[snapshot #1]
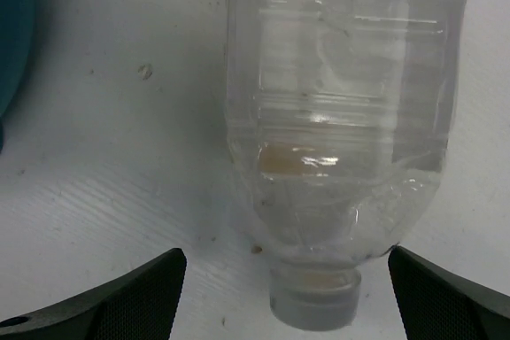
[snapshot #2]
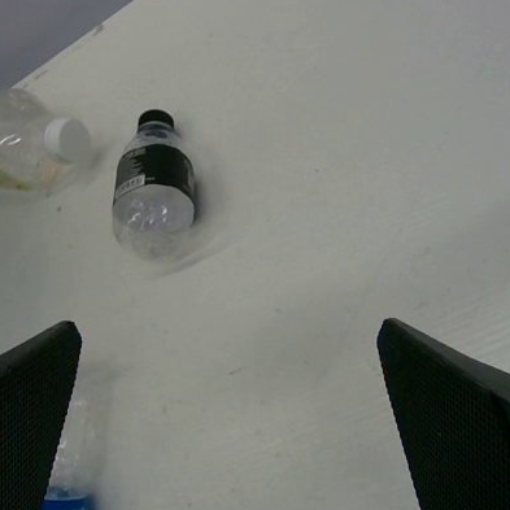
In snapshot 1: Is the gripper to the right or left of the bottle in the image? left
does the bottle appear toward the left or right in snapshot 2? left
